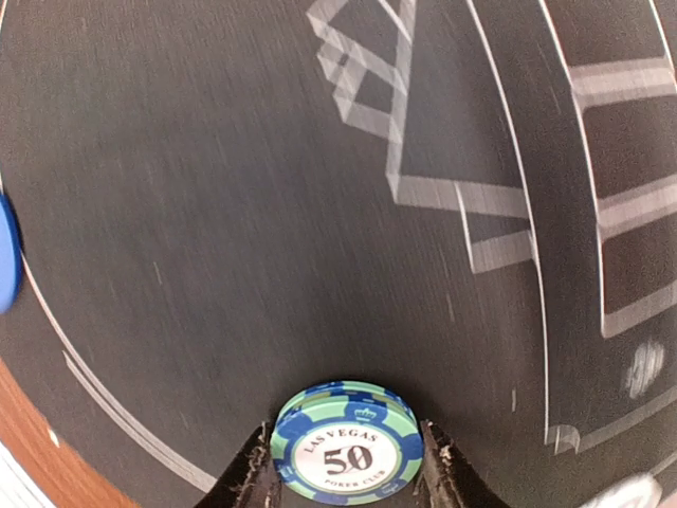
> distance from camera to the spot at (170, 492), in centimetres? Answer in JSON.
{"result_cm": 10.8}
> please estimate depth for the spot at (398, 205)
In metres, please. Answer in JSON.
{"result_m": 0.080}
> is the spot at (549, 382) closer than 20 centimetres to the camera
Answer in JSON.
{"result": true}
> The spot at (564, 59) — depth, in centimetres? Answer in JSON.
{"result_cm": 7.0}
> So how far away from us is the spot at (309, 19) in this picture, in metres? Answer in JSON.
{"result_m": 0.070}
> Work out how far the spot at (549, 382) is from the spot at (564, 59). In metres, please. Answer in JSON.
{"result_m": 0.091}
